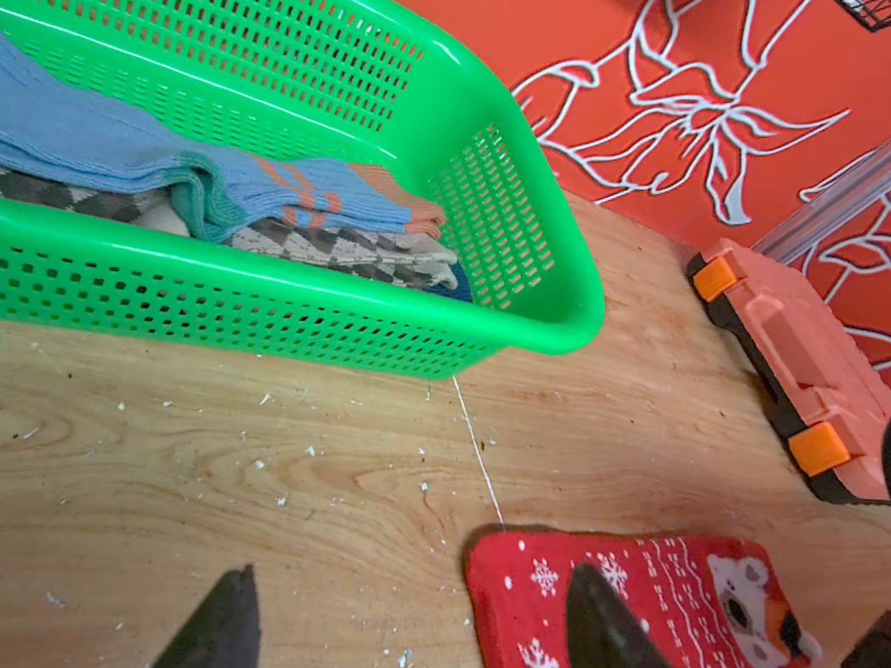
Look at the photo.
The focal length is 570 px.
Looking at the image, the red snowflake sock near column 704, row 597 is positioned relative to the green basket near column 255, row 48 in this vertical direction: down.
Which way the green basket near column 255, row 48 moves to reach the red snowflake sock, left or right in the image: right.
